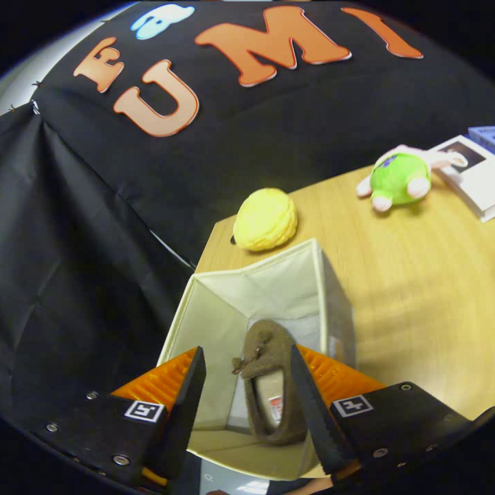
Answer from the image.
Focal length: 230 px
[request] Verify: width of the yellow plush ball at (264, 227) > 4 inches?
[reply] Yes
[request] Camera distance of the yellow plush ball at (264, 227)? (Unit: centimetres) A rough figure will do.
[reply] Approximately 48 centimetres
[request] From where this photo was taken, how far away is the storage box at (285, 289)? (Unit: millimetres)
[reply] Approximately 301 millimetres
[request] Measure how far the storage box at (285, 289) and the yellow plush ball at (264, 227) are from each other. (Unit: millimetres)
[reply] Approximately 217 millimetres
